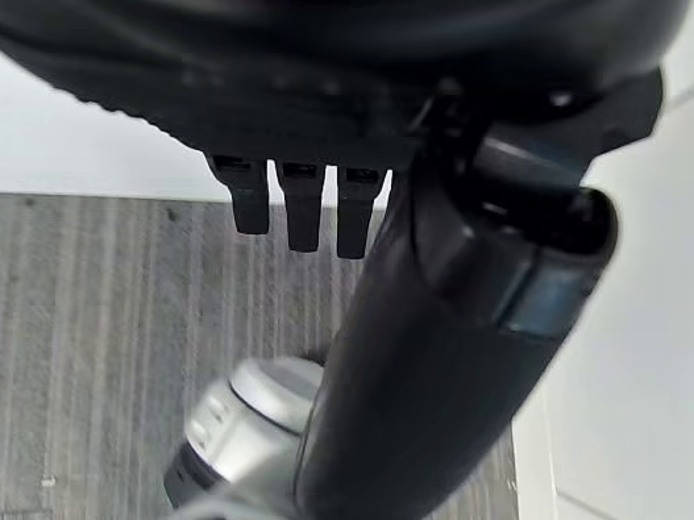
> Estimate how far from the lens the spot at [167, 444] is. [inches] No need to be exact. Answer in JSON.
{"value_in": 21}
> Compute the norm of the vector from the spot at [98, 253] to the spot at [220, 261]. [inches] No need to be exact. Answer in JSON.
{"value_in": 6}
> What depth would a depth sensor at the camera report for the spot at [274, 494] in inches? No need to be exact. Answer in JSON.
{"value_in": 6}
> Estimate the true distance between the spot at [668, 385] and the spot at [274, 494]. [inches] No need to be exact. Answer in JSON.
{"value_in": 15}
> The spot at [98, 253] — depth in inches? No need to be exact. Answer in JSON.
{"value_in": 23}
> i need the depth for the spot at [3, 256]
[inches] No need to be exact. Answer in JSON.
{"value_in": 22}
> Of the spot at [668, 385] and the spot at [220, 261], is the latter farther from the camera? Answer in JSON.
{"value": true}
